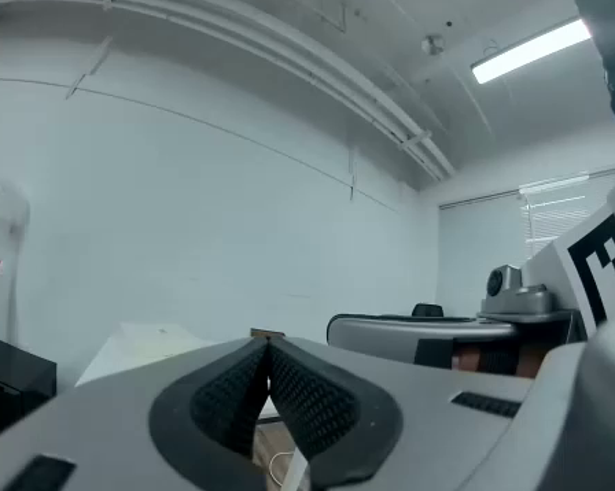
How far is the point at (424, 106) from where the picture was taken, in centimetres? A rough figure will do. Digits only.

202

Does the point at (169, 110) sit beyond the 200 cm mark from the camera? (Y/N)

N

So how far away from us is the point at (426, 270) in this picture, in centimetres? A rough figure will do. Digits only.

258

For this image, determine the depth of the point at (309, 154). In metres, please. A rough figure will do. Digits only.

1.75

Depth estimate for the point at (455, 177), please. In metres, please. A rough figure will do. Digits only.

2.53

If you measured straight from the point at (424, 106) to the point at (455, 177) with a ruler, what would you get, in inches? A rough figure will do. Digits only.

41

